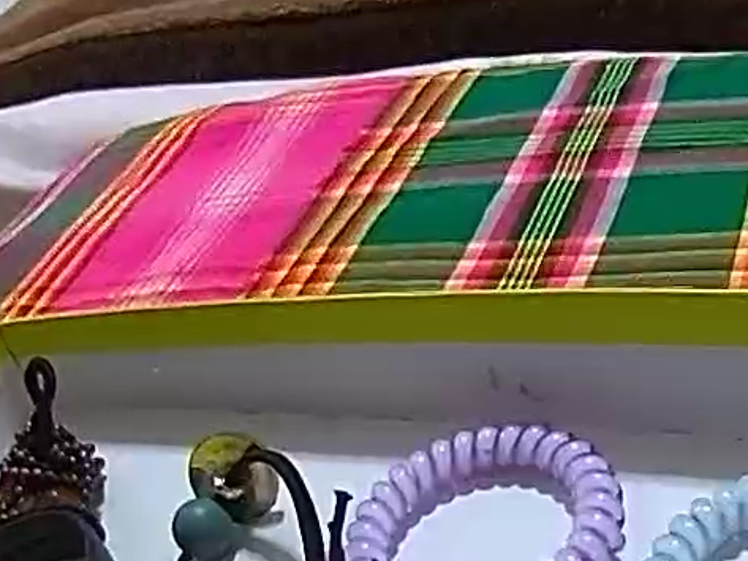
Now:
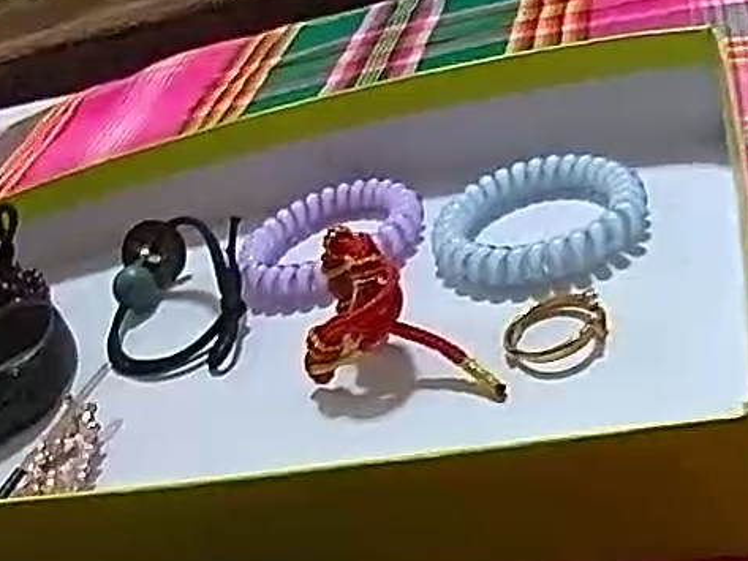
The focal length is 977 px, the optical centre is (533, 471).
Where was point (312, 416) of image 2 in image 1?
out of view
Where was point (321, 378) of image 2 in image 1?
out of view
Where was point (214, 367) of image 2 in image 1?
out of view
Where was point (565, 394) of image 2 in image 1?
out of view
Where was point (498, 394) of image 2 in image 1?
out of view
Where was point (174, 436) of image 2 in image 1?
out of view
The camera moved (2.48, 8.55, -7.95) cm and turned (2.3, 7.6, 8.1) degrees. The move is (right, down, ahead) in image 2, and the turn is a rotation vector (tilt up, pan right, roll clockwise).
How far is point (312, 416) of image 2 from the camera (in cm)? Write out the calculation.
In image 1: out of view, so can't triangulate
Depth by eye ≈ 21.6 cm
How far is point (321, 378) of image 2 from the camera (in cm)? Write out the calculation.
In image 1: out of view, so can't triangulate
Depth by eye ≈ 21.7 cm
